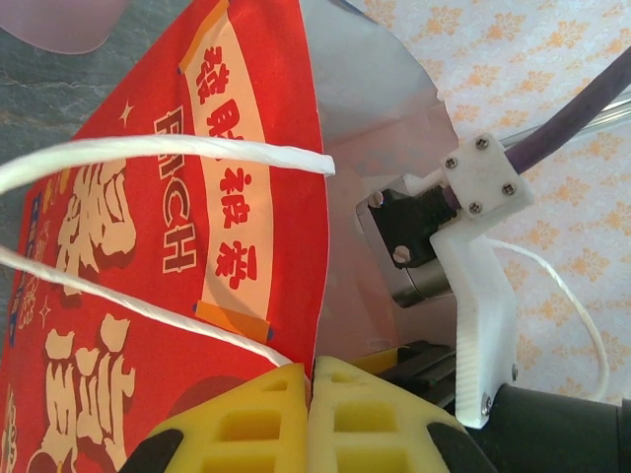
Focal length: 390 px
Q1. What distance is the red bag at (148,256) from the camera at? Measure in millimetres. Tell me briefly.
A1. Maybe 142 millimetres.

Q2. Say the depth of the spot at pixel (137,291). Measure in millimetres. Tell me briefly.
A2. 144 millimetres.

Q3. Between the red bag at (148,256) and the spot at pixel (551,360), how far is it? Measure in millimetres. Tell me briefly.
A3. My estimate is 727 millimetres.

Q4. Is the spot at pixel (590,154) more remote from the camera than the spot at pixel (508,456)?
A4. Yes

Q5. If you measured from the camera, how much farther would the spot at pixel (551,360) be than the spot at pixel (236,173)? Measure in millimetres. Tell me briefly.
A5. About 545 millimetres further away.

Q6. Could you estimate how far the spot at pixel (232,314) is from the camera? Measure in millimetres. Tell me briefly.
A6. Roughly 109 millimetres.

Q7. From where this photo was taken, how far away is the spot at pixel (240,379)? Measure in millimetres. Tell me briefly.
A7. Looks like 104 millimetres.

